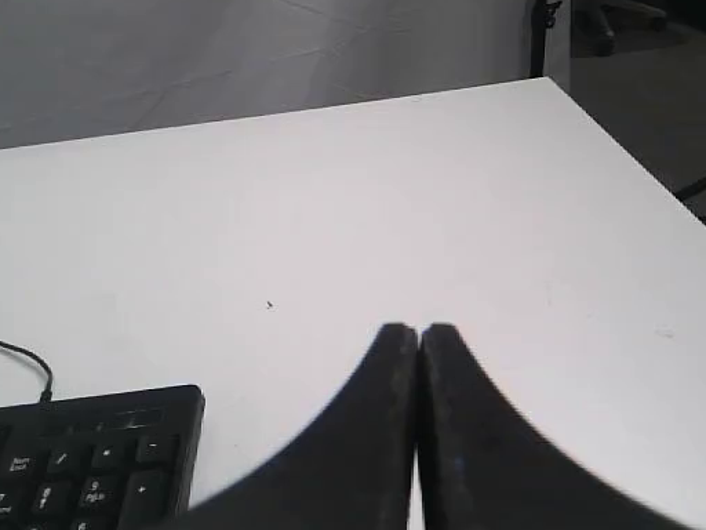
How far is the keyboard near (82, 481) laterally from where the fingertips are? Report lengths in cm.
14.5 left
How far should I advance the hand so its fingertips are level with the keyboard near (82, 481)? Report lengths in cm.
14.4
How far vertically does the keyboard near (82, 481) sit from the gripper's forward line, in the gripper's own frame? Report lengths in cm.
14.1 down
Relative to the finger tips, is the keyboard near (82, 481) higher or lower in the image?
lower
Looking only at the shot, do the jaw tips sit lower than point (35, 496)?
no
